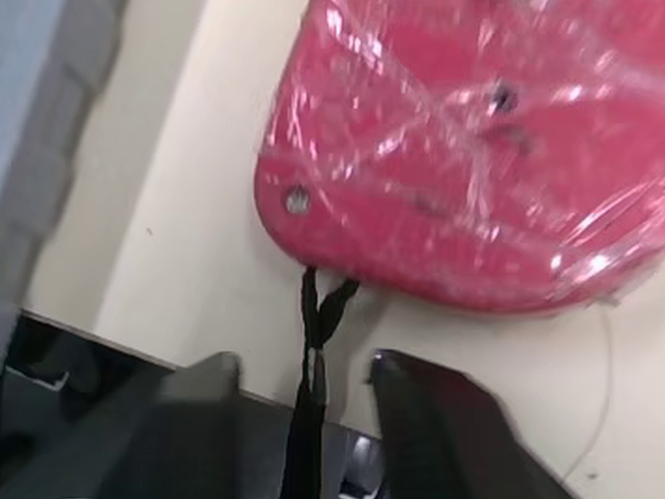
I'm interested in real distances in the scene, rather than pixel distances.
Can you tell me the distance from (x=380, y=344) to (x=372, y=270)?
1.3cm

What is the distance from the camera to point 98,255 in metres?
0.12

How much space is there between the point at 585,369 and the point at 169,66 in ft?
0.26

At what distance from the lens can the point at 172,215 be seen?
0.12 m

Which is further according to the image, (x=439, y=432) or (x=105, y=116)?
(x=105, y=116)

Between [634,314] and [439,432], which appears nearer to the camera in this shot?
[439,432]

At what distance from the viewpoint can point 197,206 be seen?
11.7 centimetres

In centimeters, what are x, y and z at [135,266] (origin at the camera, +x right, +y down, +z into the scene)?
(-3.2, 0.3, 11.7)

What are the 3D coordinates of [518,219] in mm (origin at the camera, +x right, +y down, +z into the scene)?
(25, -4, 103)

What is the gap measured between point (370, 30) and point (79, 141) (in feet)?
0.17

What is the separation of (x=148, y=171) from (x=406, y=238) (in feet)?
0.15

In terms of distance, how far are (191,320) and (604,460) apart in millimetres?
65

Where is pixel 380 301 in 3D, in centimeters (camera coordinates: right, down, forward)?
(0.7, 0.8, 11.4)

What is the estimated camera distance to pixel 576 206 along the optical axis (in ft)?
0.34

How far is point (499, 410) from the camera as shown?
0.09 m

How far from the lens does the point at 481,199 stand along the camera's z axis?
103 millimetres

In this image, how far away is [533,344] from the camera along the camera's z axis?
0.11 metres

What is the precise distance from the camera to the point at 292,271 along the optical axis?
11.5cm

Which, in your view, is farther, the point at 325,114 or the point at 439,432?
the point at 325,114

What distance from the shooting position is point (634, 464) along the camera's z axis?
10.5 centimetres

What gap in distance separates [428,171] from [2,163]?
0.06 m
